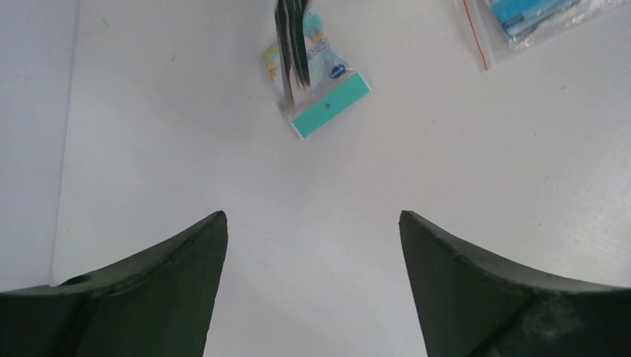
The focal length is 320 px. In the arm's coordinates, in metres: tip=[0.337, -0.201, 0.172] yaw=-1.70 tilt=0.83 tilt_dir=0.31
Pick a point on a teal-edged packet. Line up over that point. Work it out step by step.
Teal-edged packet: at (321, 101)
Going straight down, the gripper lands at: (388, 176)
Gap right in the picture ≈ -0.061 m
Gap up in the picture ≈ 0.067 m
Picture right, in the arm's axes = (cos(yaw), sin(yaw)) = (cos(-1.70), sin(-1.70)) = (-0.129, -0.992)
Picture up, in the arm's axes = (-sin(yaw), cos(yaw)) = (0.992, -0.129)
Move = gap right · picture right + gap up · picture up = -0.061 · (-0.129, -0.992) + 0.067 · (0.992, -0.129) = (0.074, 0.052) m
Target = tip + move = (0.337, -0.201) + (0.074, 0.052) = (0.411, -0.149) m
Length of the move = √(0.074² + 0.052²) = 0.090 m
Lined up before the move (within 0.02 m)? 0.090 ≥ 0.02, so no
